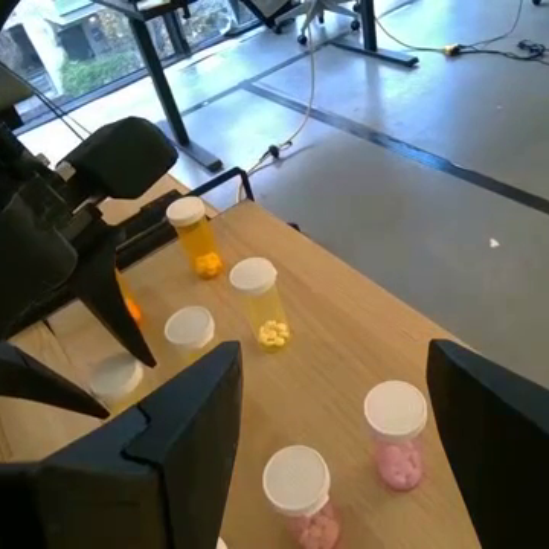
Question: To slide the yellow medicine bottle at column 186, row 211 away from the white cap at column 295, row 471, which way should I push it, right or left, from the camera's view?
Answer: left

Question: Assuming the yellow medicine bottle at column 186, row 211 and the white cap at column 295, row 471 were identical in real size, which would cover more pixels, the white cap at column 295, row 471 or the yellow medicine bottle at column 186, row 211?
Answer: the white cap

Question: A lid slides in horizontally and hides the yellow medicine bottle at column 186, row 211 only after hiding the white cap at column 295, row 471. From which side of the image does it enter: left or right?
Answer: right

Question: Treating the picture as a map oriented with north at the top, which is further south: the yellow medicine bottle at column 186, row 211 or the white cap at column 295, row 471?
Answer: the white cap

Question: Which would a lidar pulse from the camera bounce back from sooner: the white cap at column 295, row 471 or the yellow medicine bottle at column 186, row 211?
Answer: the white cap

